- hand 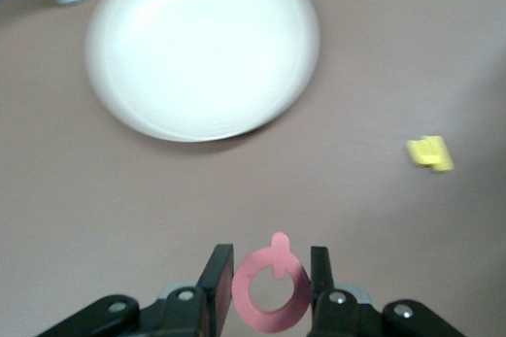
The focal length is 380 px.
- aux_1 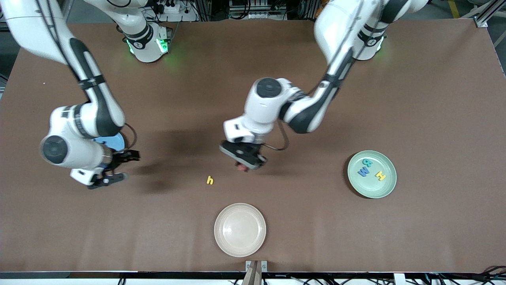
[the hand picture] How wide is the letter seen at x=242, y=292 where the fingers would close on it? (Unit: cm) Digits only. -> 3.1
